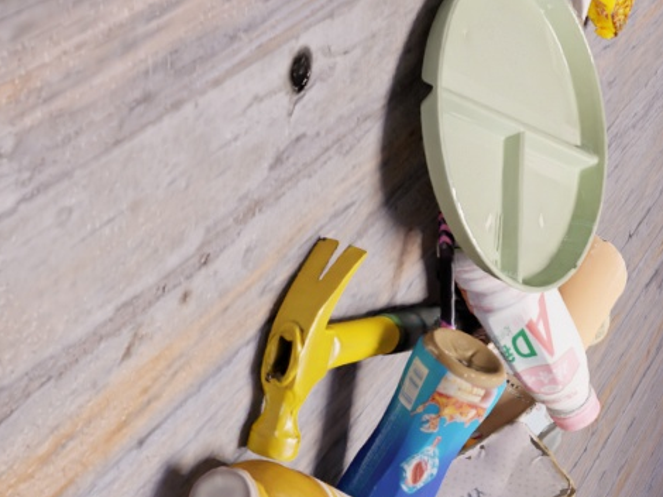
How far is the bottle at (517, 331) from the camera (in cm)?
99.3
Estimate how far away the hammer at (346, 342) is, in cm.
87.3
